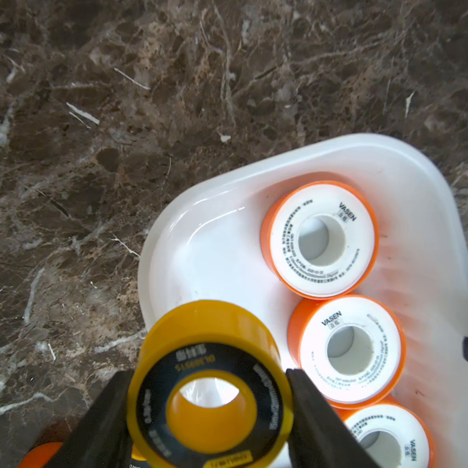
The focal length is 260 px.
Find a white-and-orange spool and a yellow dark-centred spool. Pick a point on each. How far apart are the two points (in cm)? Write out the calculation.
White-and-orange spool: pixel (318, 229), depth ≈ 17.5 cm
Yellow dark-centred spool: pixel (209, 340), depth ≈ 7.8 cm
Gap in the image plane ≈ 8.0 cm
Depth gap = 17.5 − 7.8 = 9.7 cm
Distance = √(gap in the image plane² + depth gap²) = √(8.0² + 9.7²) = 12.6 cm
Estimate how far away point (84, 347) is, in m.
0.198
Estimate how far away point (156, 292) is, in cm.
13.8
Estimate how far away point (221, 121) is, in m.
0.191
